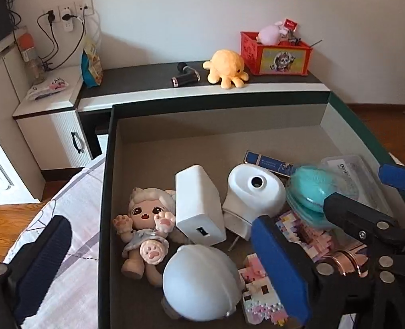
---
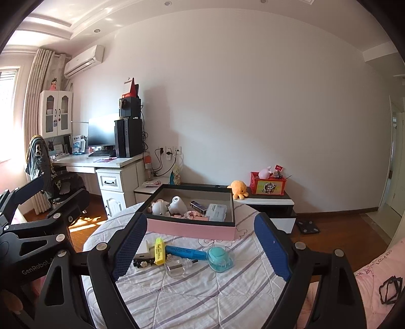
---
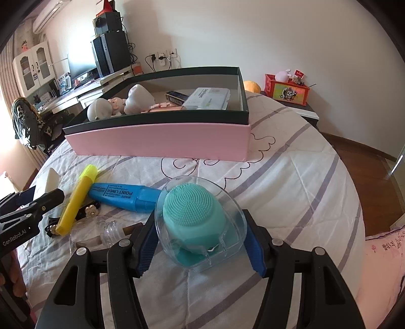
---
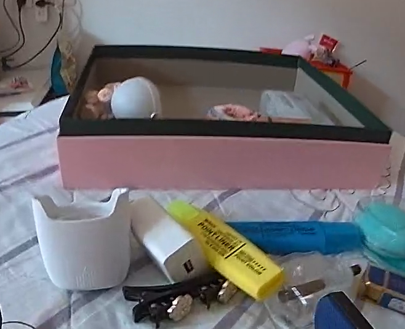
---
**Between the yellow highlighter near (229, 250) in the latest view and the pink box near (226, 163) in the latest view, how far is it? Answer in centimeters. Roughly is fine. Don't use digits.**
ten centimetres

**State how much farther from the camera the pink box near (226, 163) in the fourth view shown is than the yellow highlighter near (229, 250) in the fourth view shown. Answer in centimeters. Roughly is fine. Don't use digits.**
nine centimetres

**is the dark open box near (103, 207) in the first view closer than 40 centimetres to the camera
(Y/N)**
Y

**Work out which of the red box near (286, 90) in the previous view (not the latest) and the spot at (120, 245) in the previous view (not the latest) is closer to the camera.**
the spot at (120, 245) in the previous view (not the latest)

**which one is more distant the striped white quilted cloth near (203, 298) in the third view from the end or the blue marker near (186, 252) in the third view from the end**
the blue marker

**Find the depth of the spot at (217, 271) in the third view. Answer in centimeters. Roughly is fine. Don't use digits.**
ten centimetres

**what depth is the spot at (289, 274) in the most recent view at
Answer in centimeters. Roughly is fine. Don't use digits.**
twenty-two centimetres

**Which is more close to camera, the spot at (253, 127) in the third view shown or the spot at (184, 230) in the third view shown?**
the spot at (184, 230) in the third view shown

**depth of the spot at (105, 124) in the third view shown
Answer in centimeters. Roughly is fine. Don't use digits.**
sixteen centimetres

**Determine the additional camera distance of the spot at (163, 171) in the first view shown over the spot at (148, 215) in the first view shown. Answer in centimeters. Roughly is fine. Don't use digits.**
eight centimetres

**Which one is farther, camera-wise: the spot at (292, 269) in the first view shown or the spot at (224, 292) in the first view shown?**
the spot at (224, 292) in the first view shown

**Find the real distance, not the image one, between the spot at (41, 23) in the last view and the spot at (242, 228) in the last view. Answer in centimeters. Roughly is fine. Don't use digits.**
one hundred thirty-seven centimetres

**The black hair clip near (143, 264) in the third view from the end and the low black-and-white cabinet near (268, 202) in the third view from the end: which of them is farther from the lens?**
the low black-and-white cabinet

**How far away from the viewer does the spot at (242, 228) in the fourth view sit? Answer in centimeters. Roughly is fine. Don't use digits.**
twenty-five centimetres

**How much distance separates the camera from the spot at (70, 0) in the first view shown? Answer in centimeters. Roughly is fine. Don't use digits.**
eighty-five centimetres

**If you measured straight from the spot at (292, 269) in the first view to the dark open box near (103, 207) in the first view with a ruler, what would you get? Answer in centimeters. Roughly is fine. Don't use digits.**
thirteen centimetres

